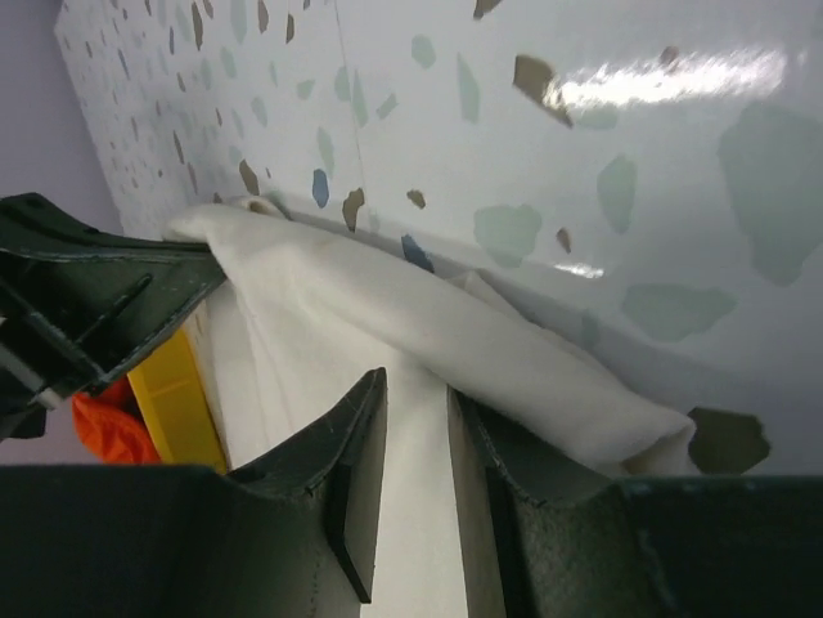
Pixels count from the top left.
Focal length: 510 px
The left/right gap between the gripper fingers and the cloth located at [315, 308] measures 3.7 cm left.
